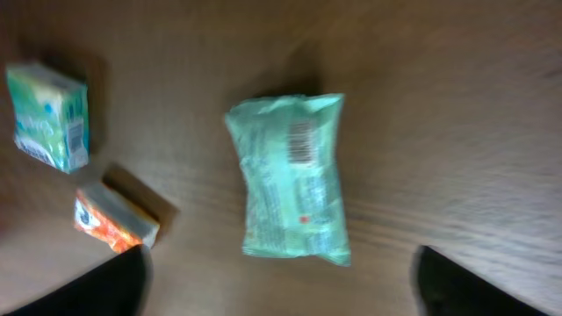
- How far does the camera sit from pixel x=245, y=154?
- 6.8 in
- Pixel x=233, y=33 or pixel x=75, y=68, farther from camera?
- pixel x=75, y=68
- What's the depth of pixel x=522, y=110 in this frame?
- 6.0 in
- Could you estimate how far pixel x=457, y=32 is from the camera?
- 5.8 in
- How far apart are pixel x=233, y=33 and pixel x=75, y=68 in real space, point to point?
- 5.6 in
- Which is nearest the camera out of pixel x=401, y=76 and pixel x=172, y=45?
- pixel x=401, y=76
